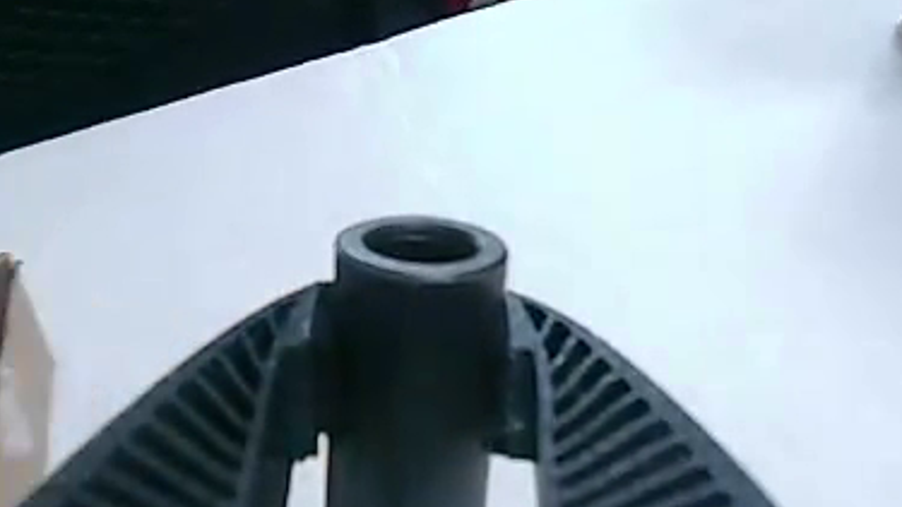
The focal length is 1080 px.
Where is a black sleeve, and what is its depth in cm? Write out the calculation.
Position in the image: (417, 299)
Endpoints: (323, 384), (504, 406)
Size in the image = √((504 - 323)² + (406 - 384)²) = 182 px
Real size ≈ 2.1 cm
Distance from the camera = focal length × real size / size in the image = 1080 × 2.1 / 182 = 12.5 cm
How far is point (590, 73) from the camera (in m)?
0.38
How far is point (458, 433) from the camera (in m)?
0.12
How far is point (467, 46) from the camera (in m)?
0.42
